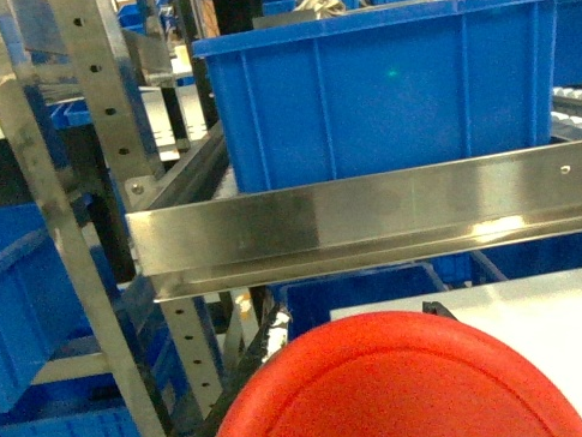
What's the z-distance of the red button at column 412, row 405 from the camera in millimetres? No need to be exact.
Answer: Approximately 75 millimeters.
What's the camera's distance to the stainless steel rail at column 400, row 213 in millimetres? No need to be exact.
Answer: 470 millimeters, roughly.
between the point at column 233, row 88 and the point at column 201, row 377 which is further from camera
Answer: The point at column 201, row 377 lies farther out.
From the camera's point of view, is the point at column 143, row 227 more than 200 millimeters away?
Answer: yes
